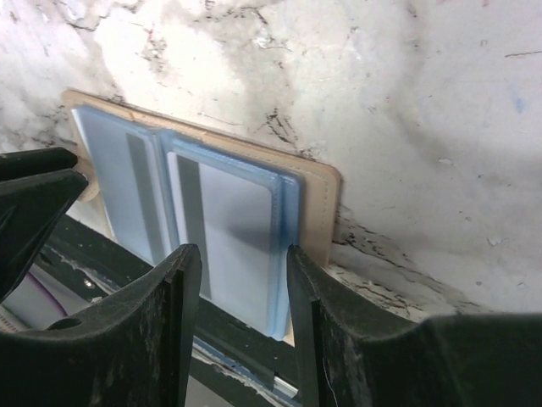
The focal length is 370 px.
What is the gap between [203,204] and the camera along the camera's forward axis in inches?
6.41

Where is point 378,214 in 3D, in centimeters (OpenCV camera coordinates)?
(3.7, 0.4, 12.7)

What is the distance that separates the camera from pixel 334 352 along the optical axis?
0.200ft

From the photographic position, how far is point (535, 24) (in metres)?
0.081

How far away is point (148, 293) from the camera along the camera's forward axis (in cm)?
9.0

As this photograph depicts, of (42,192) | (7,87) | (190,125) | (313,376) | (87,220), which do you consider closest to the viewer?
(313,376)

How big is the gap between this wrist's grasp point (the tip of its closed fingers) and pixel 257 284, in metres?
0.028

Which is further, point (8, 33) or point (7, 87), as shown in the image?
point (7, 87)

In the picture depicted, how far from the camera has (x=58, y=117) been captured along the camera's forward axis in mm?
214

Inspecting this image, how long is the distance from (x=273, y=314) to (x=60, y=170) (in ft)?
0.450

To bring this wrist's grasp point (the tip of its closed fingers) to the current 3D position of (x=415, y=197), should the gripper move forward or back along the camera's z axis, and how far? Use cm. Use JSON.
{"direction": "back", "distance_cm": 3.2}

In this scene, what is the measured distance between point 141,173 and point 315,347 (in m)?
0.133

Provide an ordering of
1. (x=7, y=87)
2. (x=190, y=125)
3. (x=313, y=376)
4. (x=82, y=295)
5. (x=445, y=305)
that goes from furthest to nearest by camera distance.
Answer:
(x=82, y=295) > (x=7, y=87) > (x=190, y=125) > (x=445, y=305) > (x=313, y=376)

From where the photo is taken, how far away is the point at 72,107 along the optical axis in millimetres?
194

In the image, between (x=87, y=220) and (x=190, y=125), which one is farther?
(x=87, y=220)

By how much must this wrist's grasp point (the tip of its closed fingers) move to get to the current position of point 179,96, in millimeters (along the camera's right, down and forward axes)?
(-26, -64, 0)

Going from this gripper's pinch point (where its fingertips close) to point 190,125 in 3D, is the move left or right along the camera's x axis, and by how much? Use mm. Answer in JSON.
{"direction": "left", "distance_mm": 23}

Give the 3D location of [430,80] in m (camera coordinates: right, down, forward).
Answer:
(0.041, -0.032, 0.097)

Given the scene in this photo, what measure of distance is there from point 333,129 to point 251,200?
4.4cm

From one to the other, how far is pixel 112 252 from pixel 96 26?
17.3 centimetres

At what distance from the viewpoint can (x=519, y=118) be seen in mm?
91

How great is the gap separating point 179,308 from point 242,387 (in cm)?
18.1

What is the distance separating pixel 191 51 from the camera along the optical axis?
135 millimetres

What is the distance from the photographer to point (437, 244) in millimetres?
120

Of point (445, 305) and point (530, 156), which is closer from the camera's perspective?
point (530, 156)

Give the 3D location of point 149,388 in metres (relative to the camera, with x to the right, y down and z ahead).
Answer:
(-0.027, 0.041, 0.080)

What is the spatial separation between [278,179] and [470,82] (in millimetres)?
66
